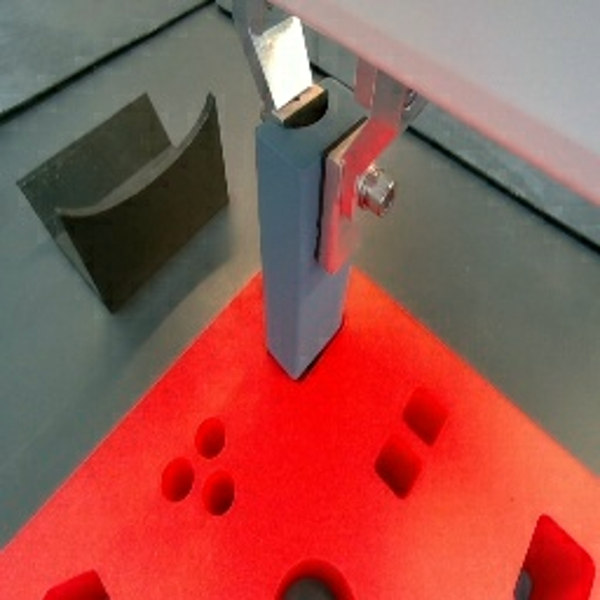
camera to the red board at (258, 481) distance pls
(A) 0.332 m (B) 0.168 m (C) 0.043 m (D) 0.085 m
B
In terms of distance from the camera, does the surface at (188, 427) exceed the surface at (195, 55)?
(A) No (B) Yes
A
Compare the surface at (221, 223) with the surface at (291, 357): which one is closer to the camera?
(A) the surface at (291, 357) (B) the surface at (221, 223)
A
